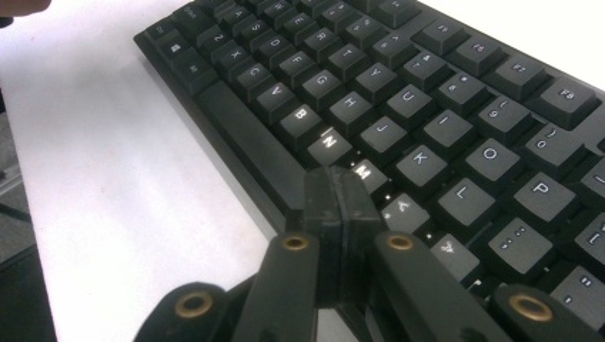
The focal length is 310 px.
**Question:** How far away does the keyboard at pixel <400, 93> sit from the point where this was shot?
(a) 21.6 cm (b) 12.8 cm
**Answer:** b

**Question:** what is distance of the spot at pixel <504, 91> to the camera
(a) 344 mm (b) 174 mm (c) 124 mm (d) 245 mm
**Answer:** c

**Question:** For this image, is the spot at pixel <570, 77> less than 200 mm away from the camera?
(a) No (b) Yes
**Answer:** b

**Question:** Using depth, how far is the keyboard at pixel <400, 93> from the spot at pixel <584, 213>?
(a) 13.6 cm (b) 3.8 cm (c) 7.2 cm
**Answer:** c

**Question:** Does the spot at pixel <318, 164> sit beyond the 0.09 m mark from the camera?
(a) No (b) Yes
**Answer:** b

